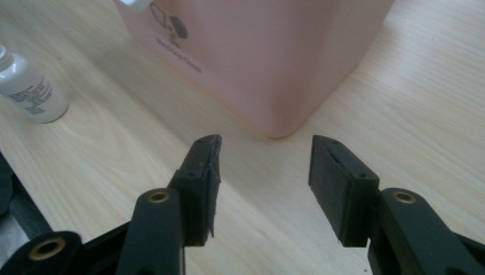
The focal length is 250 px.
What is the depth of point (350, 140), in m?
0.20
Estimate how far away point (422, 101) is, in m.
0.22
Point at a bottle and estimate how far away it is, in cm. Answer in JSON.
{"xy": [25, 86], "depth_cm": 18.0}
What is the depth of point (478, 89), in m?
0.23
